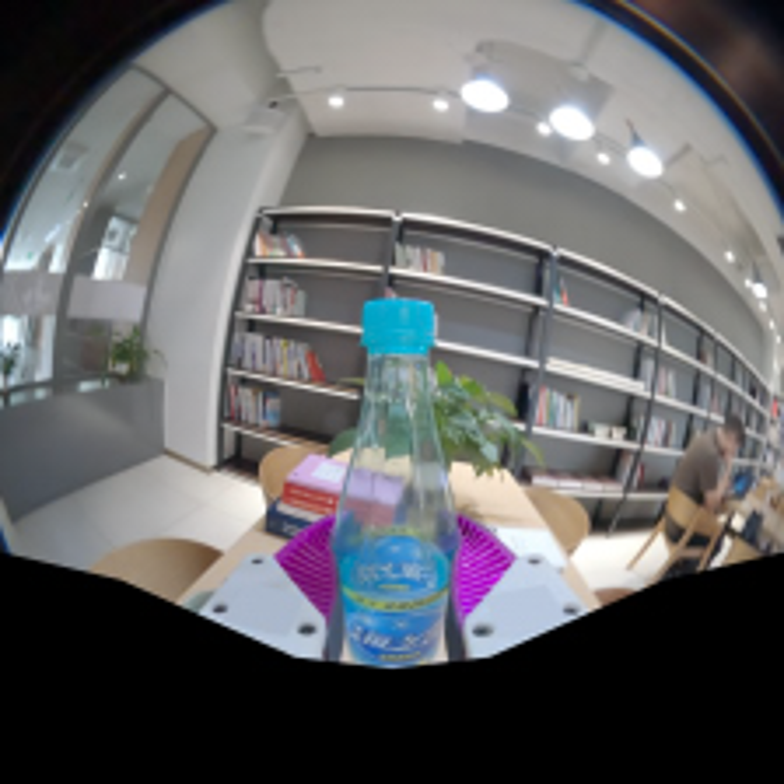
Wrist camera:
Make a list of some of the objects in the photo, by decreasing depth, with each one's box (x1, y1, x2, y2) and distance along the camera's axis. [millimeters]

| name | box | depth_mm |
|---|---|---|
| bookshelf | [217, 206, 774, 532] | 2031 |
| wooden chair | [259, 448, 322, 504] | 913 |
| wooden chair | [525, 486, 592, 553] | 854 |
| book | [266, 500, 312, 539] | 491 |

